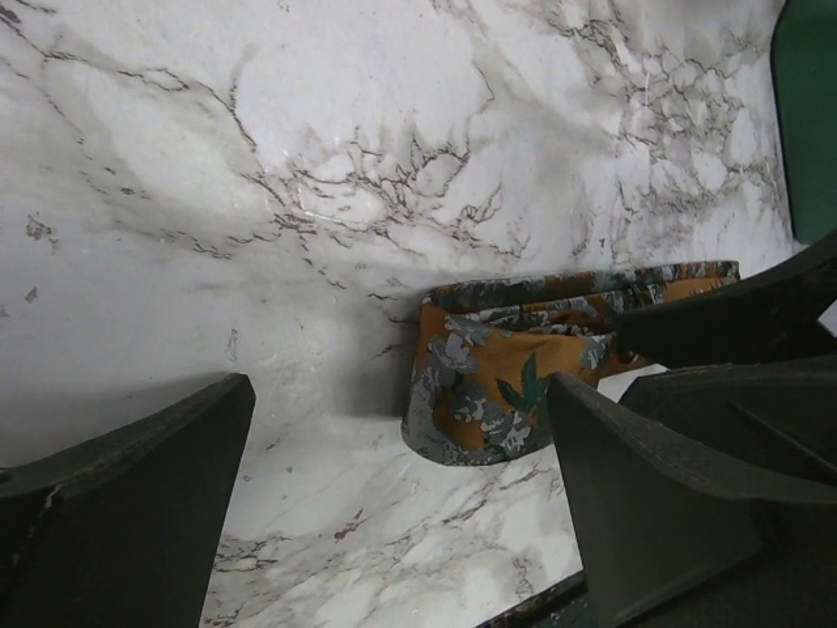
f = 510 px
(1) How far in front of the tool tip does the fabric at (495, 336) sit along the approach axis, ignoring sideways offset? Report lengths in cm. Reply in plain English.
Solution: Depth-wise, along the approach, the fabric at (495, 336) lies in front of the fingers by 1.8 centimetres.
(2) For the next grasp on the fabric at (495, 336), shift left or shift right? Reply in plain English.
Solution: To line up with the fabric at (495, 336), the gripper must shift right.
